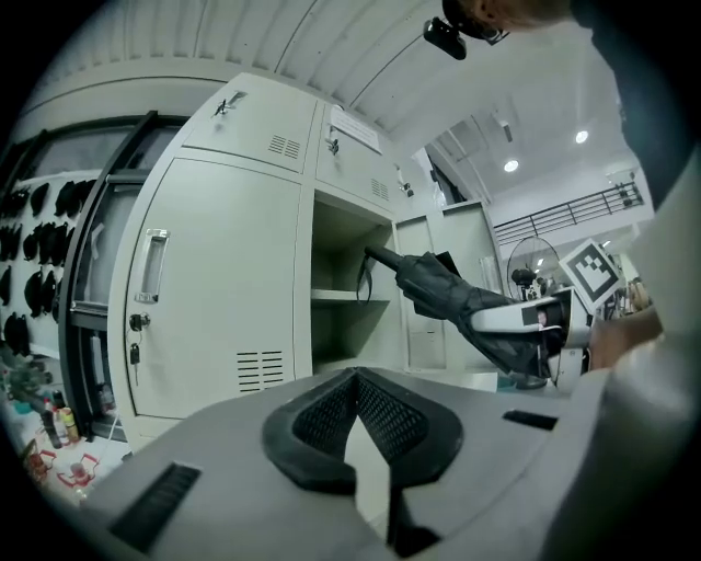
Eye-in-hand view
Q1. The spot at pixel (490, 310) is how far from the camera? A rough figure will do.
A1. I'd estimate 0.16 m.

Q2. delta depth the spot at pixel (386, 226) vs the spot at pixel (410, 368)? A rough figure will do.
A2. The spot at pixel (386, 226) is 0.10 m farther back.

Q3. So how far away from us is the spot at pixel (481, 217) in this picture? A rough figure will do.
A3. It's 0.34 m away.

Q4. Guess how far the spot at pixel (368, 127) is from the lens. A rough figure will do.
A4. 0.54 m from the camera.

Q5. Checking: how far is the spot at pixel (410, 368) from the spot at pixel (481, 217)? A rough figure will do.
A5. 0.43 m or so.

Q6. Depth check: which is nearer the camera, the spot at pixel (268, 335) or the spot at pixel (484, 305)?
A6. The closer one is the spot at pixel (484, 305).

